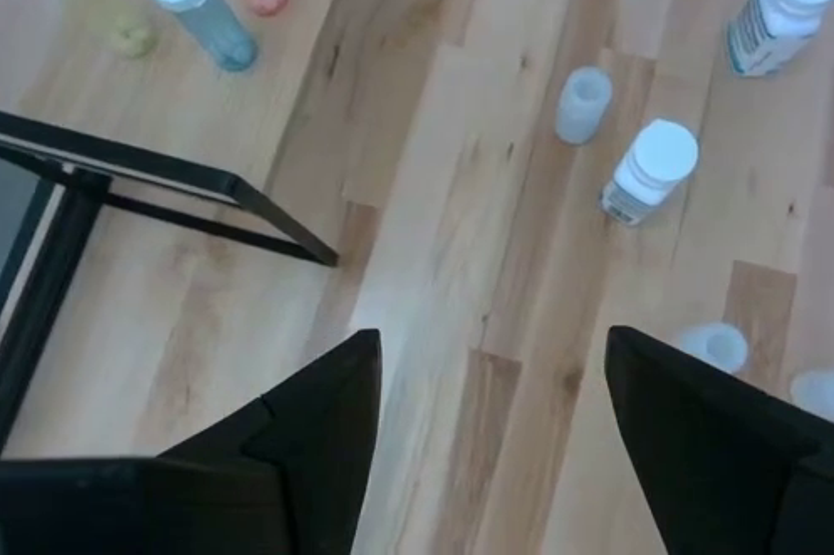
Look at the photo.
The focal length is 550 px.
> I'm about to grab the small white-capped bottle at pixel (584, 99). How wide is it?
3.1 cm wide.
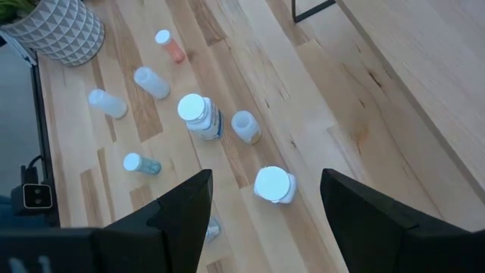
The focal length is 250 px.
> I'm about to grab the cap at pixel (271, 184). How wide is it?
4.0 cm wide.
